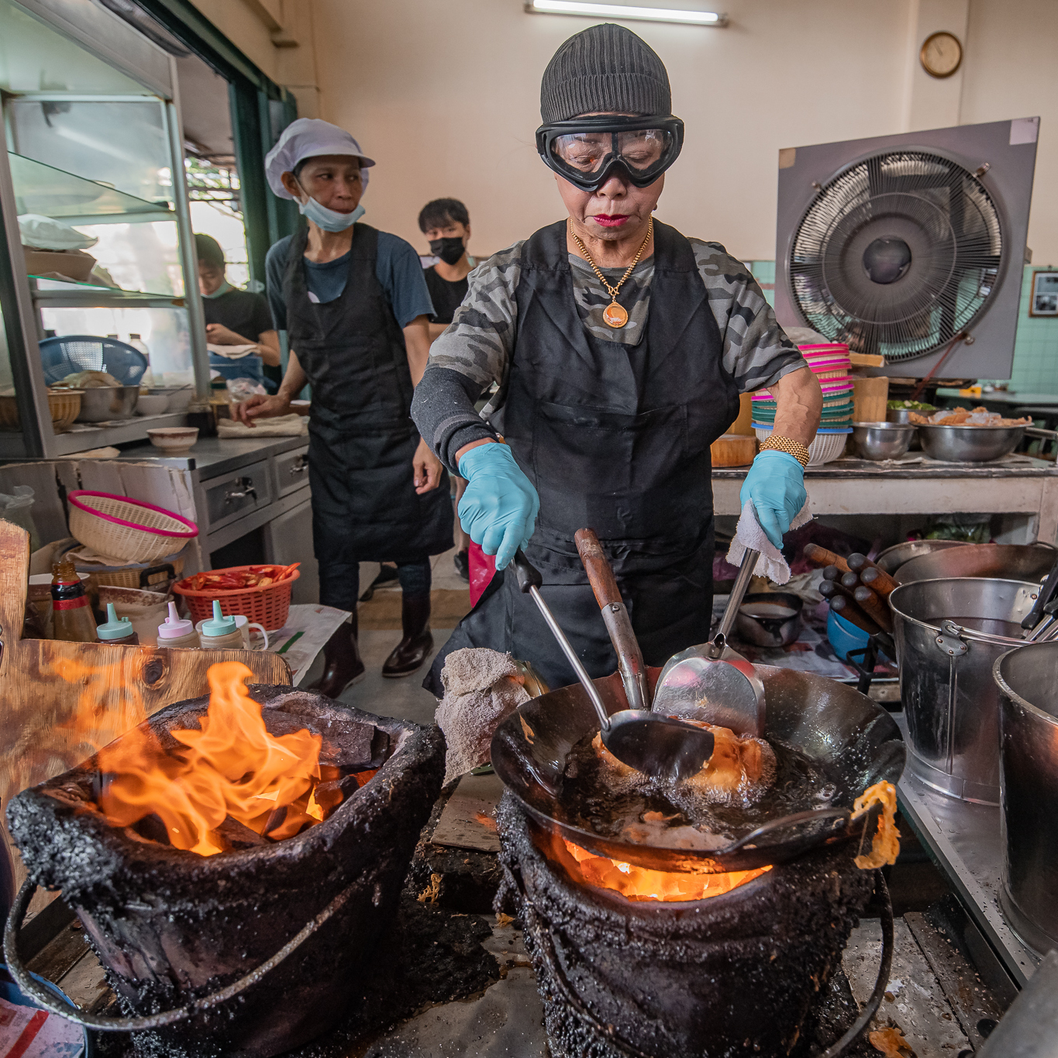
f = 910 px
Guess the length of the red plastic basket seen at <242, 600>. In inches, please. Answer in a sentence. End to end, the red plastic basket seen at <242, 600> spans about 8.5 inches.
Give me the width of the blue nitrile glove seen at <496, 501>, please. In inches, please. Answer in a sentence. A gripper closing on the blue nitrile glove seen at <496, 501> needs an opening of about 3.8 inches.
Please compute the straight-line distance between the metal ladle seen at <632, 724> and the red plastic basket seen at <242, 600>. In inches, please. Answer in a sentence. In the real scene, the metal ladle seen at <632, 724> and the red plastic basket seen at <242, 600> are separated by 38.3 inches, point to point.
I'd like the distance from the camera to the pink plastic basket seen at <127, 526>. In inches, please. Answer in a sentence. The camera sees the pink plastic basket seen at <127, 526> at a depth of 64.1 inches.
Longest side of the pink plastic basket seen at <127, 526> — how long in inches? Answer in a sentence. From one end to the other, the pink plastic basket seen at <127, 526> is roughly 9.1 inches.
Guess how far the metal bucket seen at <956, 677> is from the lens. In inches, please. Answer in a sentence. The metal bucket seen at <956, 677> sits 44.5 inches from the camera.
